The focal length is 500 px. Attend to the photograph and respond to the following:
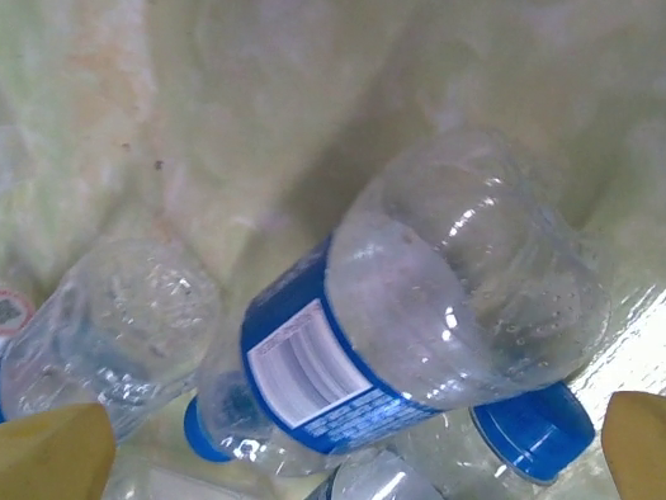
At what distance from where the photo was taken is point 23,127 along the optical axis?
232mm

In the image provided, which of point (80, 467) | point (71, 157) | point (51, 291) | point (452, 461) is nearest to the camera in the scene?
point (80, 467)

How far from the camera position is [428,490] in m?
0.177

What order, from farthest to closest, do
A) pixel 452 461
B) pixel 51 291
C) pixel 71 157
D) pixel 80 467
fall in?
pixel 51 291 → pixel 71 157 → pixel 452 461 → pixel 80 467

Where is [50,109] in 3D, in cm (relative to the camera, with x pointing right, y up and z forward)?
(-12.7, 6.3, 22.1)

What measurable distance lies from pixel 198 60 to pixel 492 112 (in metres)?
0.107

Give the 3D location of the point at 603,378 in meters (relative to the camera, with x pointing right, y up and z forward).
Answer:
(0.082, -0.039, 0.148)

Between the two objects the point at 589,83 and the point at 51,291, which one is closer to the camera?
the point at 589,83

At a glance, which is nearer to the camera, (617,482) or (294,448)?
(617,482)

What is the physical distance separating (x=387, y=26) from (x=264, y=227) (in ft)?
0.276

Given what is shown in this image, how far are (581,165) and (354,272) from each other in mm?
71

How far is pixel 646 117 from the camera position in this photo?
0.122 m

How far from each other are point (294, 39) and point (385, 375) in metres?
0.109

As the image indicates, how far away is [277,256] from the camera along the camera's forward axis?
0.189 m

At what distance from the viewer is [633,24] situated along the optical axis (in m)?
0.117

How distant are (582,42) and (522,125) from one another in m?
0.025

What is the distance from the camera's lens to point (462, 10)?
0.133m

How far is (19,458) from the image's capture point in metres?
0.073

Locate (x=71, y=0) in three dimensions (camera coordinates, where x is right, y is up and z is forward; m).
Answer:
(-0.105, 0.100, 0.195)

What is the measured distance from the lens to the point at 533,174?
0.139 metres

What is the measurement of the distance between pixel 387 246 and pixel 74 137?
0.171 metres

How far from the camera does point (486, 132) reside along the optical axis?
0.141m

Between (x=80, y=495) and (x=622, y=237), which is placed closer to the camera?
(x=80, y=495)
